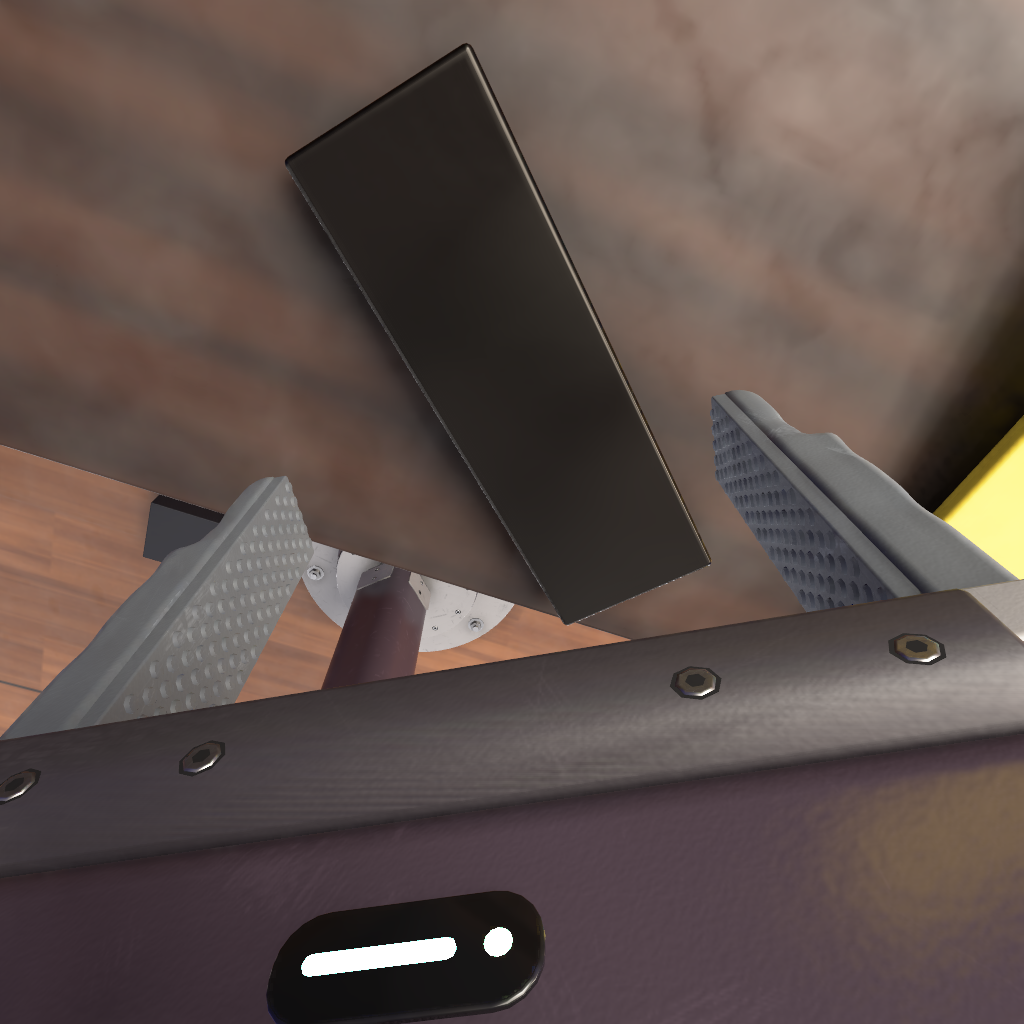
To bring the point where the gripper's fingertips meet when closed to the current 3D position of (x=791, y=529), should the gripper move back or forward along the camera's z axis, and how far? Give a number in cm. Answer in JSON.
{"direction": "back", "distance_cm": 5.6}

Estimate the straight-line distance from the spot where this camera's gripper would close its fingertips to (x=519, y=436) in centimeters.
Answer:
4.8

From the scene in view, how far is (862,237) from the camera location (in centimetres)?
22.6

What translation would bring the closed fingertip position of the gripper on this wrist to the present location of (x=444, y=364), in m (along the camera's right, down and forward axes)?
(-0.019, -0.037, 0.034)

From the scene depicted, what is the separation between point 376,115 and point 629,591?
0.566 ft

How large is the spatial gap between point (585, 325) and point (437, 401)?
0.052 metres

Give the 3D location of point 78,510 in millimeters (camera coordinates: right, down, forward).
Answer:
(-682, -2, 1101)

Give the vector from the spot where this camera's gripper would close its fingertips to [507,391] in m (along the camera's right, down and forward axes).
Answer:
(0.001, -0.029, 0.038)

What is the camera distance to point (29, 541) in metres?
1.126

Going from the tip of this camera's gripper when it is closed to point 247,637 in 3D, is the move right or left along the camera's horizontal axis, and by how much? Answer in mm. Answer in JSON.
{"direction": "left", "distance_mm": 53}

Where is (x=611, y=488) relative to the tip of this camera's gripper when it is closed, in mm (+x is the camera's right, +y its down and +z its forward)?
(36, 1, 53)

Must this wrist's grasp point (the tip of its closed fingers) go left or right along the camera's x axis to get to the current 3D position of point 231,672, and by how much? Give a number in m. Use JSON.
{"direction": "left", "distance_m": 0.053}

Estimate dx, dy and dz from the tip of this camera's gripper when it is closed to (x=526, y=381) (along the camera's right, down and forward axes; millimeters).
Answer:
(7, -32, 36)

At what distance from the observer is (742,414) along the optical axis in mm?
160

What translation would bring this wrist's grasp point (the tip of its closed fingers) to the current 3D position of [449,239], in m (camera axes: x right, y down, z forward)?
(-0.016, -0.070, 0.017)

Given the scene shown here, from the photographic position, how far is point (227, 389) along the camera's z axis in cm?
24.9

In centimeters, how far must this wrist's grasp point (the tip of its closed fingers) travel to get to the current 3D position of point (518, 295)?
6.1

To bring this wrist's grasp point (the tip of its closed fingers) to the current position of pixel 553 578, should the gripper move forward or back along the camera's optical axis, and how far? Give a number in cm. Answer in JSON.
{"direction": "forward", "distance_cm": 7.0}

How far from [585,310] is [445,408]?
5.4 cm

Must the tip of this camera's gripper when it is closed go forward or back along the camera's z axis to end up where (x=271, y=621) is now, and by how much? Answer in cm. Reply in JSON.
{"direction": "back", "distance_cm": 2.5}
